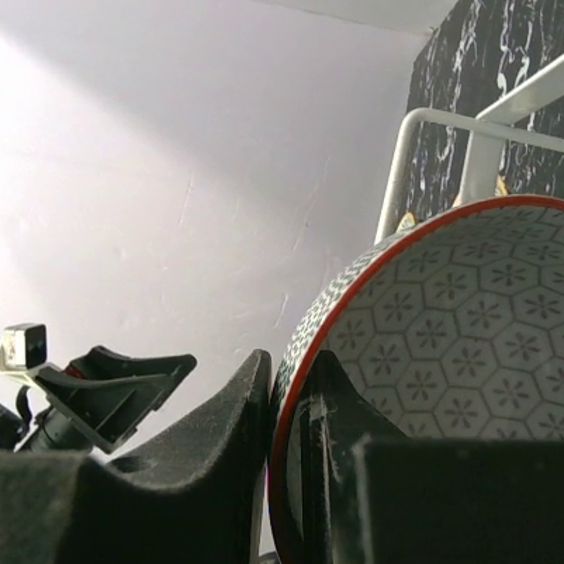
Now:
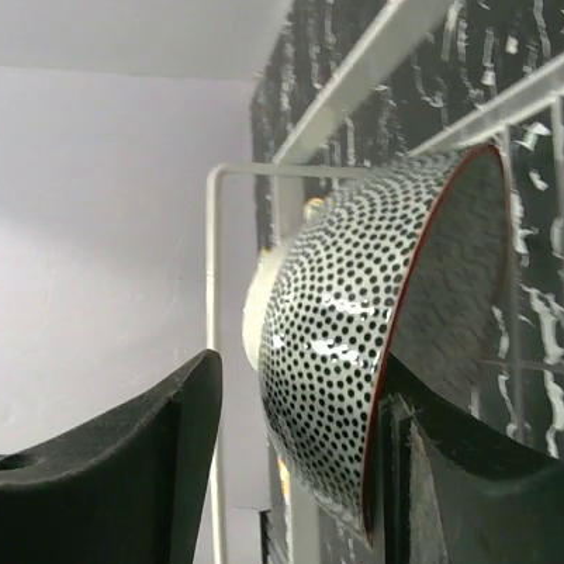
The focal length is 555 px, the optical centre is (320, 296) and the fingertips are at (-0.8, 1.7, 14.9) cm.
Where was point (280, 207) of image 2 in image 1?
[470, 166]
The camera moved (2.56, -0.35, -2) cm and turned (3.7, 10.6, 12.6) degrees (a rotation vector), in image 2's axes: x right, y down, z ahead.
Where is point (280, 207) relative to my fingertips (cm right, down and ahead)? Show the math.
In image 1: (470, 166)
Lens distortion: small
Without the rotation = (470, 166) rotated by (-3.7, -10.6, -12.6) degrees = (337, 189)
Disparity in x = 337 - 280 = 57 px
Pixels from centre = 337 - 320 = 17 px
Depth = (focal length × move right - pixels from centre × move ahead) / disparity = (555 × 2.56 - 17 × (-2)) / 57 = (1420.8 - (-34)) / 57 = 1454.8 / 57 = 25.5 cm
Right of the camera = (x - centre x) × depth / focal length = (280 - 320) × 25.5 / 555 = -1.8 cm
Down from the camera = (y - centre y) × depth / focal length = (207 - 296) × 25.5 / 555 = -4.1 cm
From the fingertips = (right, down, depth) - fingertips = (-1.8, -4.1, 25.5) - (-0.8, 1.7, 14.9) = (-1.0, -5.8, 10.6) cm
If I closed now, would that point be between the fingertips? no
